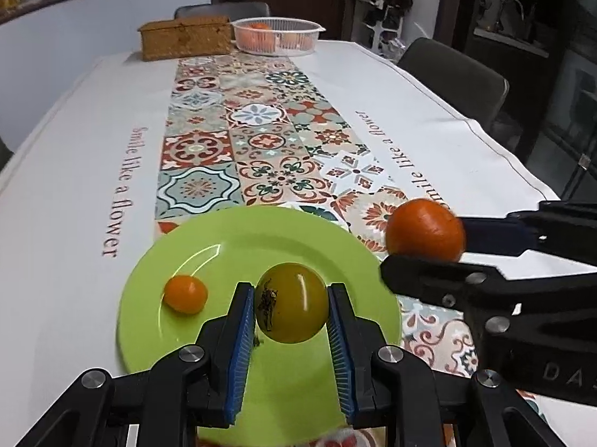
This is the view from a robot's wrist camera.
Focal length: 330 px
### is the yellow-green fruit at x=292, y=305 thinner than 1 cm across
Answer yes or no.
no

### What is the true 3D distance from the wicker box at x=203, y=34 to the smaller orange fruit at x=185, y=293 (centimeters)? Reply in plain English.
The actual distance between the wicker box at x=203, y=34 and the smaller orange fruit at x=185, y=293 is close to 78.1 cm.

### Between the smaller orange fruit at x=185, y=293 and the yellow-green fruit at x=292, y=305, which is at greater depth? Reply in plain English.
Between the smaller orange fruit at x=185, y=293 and the yellow-green fruit at x=292, y=305, the one lying at greater depth is the smaller orange fruit.

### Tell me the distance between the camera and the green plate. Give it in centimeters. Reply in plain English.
The distance from the camera to the green plate is 29.6 cm.

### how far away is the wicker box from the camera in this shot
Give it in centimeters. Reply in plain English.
Along the camera's viewing axis, the wicker box is 78.1 cm out.

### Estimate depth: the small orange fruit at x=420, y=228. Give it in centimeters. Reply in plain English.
From the lens, the small orange fruit at x=420, y=228 is about 13.3 cm away.

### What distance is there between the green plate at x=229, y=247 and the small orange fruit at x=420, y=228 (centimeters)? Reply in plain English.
Measured point to point, the green plate at x=229, y=247 and the small orange fruit at x=420, y=228 are 19.9 cm apart.

